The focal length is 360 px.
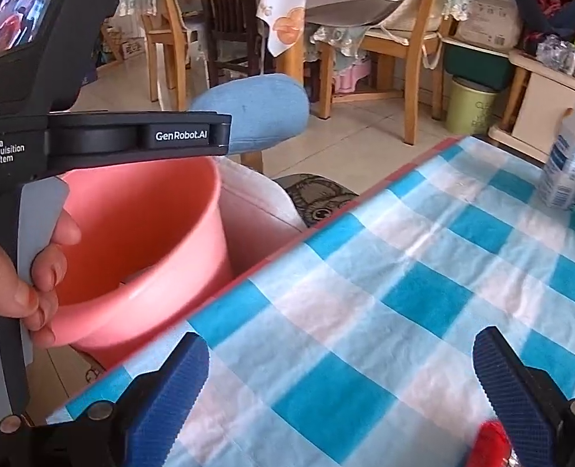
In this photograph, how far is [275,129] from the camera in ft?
2.154

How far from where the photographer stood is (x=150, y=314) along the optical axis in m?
0.234

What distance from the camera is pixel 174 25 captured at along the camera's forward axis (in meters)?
1.423

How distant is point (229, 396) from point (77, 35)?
207mm

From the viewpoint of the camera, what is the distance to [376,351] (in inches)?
8.97

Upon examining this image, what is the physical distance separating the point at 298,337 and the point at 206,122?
15.4cm

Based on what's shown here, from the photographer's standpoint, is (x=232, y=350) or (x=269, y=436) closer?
(x=269, y=436)

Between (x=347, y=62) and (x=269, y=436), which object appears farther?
(x=347, y=62)

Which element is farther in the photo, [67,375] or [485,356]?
[67,375]

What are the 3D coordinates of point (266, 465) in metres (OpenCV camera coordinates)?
(-0.016, 0.131, 0.175)

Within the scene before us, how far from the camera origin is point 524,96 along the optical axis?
109.5cm

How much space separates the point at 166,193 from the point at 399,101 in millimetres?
1658

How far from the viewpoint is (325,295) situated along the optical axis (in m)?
0.268

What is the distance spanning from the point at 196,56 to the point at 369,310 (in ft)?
6.043

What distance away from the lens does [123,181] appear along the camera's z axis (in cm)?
36.2

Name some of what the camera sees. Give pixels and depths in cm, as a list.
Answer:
- counter (404, 264): 28.7 cm
- blue label (574, 158): 29.0 cm
- bucket (139, 228): 39.8 cm

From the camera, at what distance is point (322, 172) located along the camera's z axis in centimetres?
125.0

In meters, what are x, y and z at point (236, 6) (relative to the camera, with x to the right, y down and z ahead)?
(-0.235, -0.896, 1.226)
